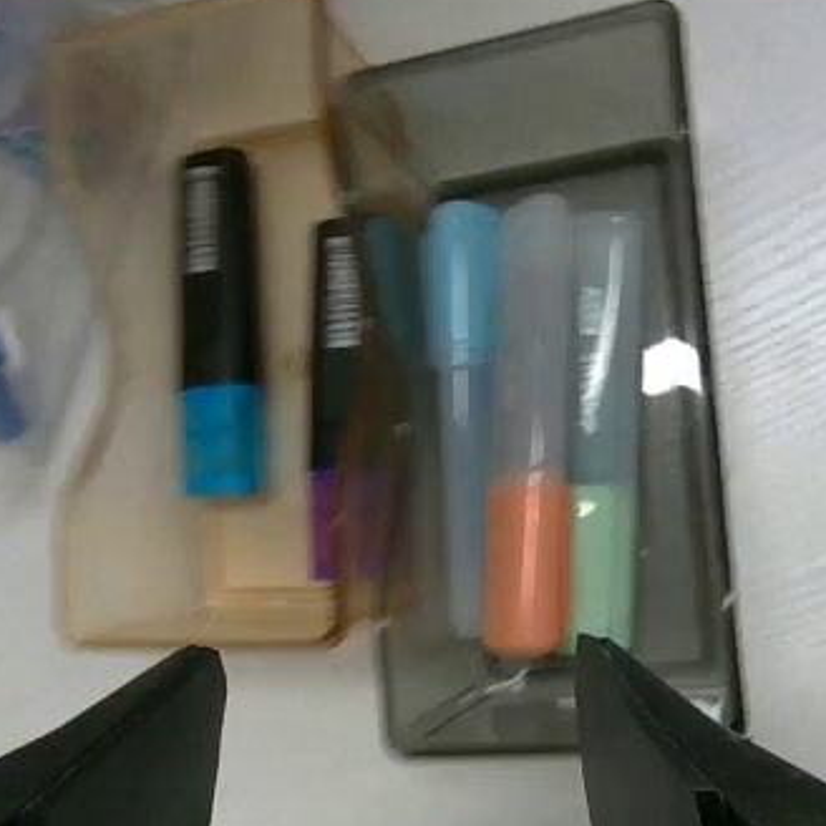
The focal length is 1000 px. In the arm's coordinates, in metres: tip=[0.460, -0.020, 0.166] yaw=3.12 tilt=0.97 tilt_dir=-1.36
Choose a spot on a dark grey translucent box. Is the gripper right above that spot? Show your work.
Dark grey translucent box: at (570, 109)
Where the gripper would land: (549, 632)
Offset right in the picture: about 0.010 m
Offset up in the picture: about 0.127 m
Picture right, in the arm's axes = (cos(yaw), sin(yaw)) = (cos(3.12), sin(3.12)) = (-1.000, 0.022)
Picture up, in the arm's axes = (-sin(yaw), cos(yaw)) = (-0.022, -1.000)
Move = offset right * picture right + offset up * picture up = 0.010 * (-1.000, 0.022) + 0.127 * (-0.022, -1.000) = (-0.013, -0.127) m
Goal = tip + move = (0.460, -0.020) + (-0.013, -0.127) = (0.447, -0.147) m
Length of the move = sqrt((-0.013)^2 + (-0.127)^2) = 0.128 m
Lined up (within 0.02 m)? 0.128 >= 0.02, so no
